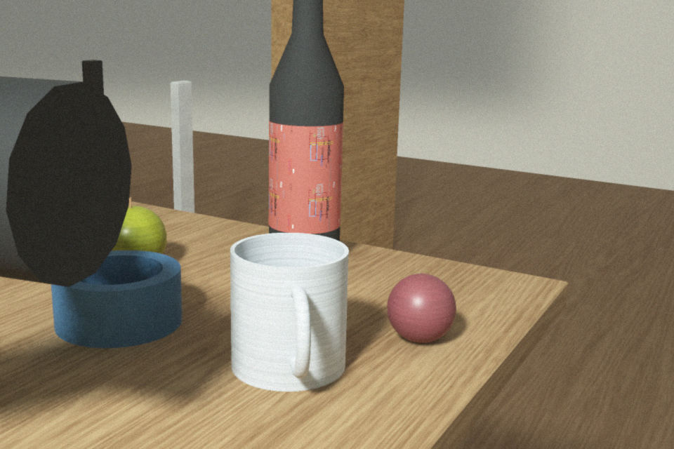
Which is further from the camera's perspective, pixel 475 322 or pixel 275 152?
pixel 275 152

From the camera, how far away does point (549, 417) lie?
2.061 metres

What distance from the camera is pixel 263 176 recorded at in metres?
4.725

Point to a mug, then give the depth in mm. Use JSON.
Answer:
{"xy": [276, 304], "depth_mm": 558}

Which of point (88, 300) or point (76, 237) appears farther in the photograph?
point (88, 300)

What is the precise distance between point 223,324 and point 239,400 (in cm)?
13.7

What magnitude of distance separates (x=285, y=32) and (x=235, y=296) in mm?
2177

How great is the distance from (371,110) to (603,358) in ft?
3.972

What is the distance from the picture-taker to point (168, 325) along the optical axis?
2.178 ft

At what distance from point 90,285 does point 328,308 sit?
0.659 feet

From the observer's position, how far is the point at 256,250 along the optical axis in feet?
2.047

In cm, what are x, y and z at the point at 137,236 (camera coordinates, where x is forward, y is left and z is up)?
(78.5, 19.4, -1.2)

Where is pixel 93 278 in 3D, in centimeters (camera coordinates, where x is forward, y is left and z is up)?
(70.5, 21.3, -4.7)

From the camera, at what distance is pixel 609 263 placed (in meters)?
3.302

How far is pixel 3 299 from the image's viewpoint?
73.3 centimetres

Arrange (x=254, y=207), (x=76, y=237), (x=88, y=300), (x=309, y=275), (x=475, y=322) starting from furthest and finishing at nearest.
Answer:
1. (x=254, y=207)
2. (x=475, y=322)
3. (x=88, y=300)
4. (x=309, y=275)
5. (x=76, y=237)

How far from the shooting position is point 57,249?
39.7cm

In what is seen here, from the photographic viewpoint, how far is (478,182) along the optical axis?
4.711 meters
